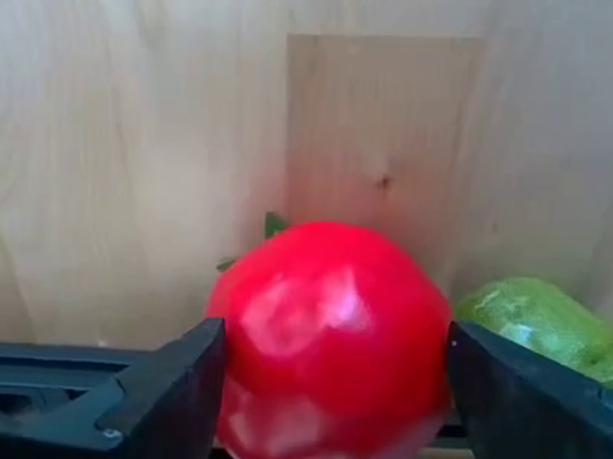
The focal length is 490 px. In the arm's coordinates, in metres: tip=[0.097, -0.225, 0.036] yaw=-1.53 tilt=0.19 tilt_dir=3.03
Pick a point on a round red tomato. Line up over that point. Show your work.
Round red tomato: pixel (329, 353)
Spot straight below the gripper: (322, 340)
Gap right in the picture ≈ 0.001 m
Gap up in the picture ≈ 0.003 m
Picture right, in the arm's axes = (cos(yaw), sin(yaw)) = (cos(-1.53), sin(-1.53)) = (0.041, -0.999)
Picture up, in the arm's axes = (-sin(yaw), cos(yaw)) = (0.999, 0.041)
Move = gap right * picture right + gap up * picture up = 0.001 * (0.041, -0.999) + 0.003 * (0.999, 0.041) = (0.003, -0.001) m
Target = tip + move = (0.097, -0.225) + (0.003, -0.001) = (0.100, -0.226) m
Length of the move = sqrt(0.003^2 + (-0.001)^2) = 0.003 m
Lined up to begin with (within 0.02 m)? 0.003 < 0.02, so yes
